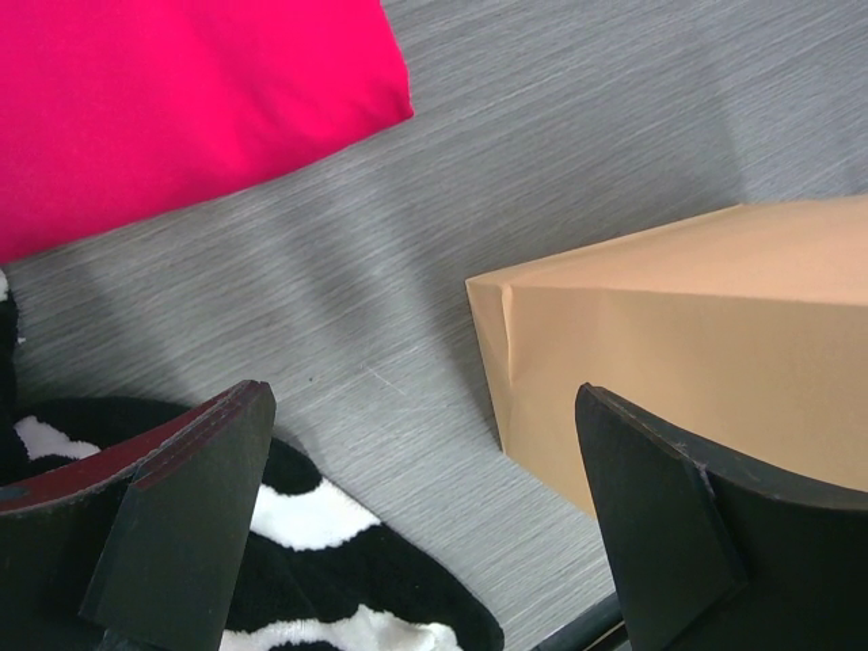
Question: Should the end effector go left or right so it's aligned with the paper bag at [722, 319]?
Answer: right

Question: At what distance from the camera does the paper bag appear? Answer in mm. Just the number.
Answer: 134

